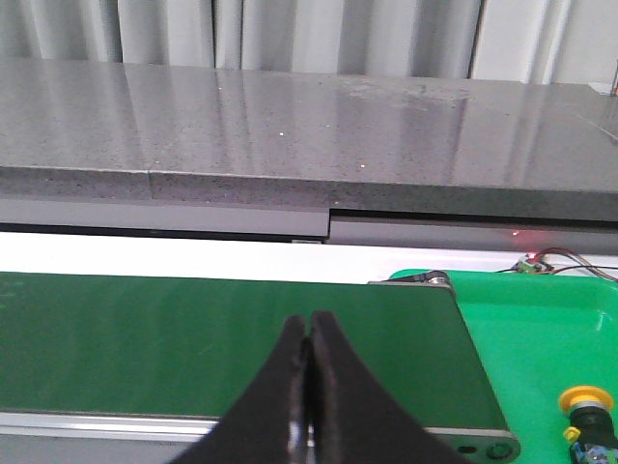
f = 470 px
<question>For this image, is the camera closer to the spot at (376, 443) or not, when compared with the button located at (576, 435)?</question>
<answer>yep</answer>
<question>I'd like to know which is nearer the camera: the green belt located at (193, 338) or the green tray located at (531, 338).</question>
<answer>the green belt</answer>
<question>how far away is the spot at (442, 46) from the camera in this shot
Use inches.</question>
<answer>approx. 43.6 in</answer>
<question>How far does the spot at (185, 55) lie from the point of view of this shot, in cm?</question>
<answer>approx. 109.6 cm</answer>
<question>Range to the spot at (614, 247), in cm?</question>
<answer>approx. 61.5 cm</answer>
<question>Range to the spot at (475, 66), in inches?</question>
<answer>approx. 43.9 in</answer>
